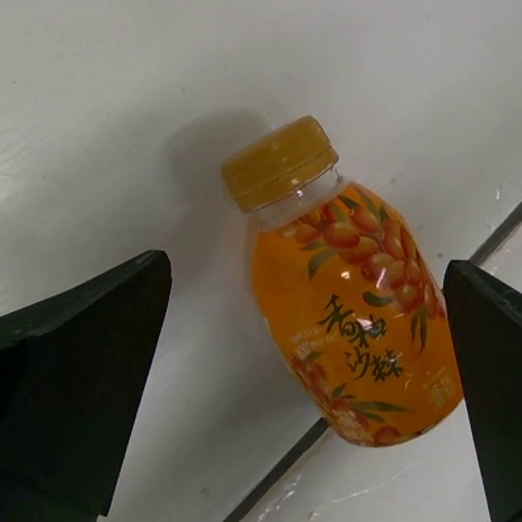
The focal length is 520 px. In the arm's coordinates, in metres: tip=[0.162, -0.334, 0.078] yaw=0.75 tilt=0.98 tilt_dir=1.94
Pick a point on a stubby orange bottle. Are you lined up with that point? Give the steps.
Stubby orange bottle: at (350, 301)
Where the gripper would land if it went straight down: (267, 260)
Gap right in the picture ≈ 0.020 m
Gap up in the picture ≈ -0.011 m
Picture right, in the arm's axes = (cos(yaw), sin(yaw)) = (cos(0.75), sin(0.75)) = (0.732, 0.682)
Picture up, in the arm's axes = (-sin(yaw), cos(yaw)) = (-0.682, 0.732)
Move = gap right × picture right + gap up × picture up = 0.020 × (0.732, 0.682) + (-0.011) × (-0.682, 0.732) = (0.022, 0.006) m
New position = tip + move = (0.162, -0.334) + (0.022, 0.006) = (0.184, -0.328) m
Distance to move = √(0.022² + 0.006²) = 0.023 m
Lined up (within 0.02 m)? 0.023 ≥ 0.02, so no
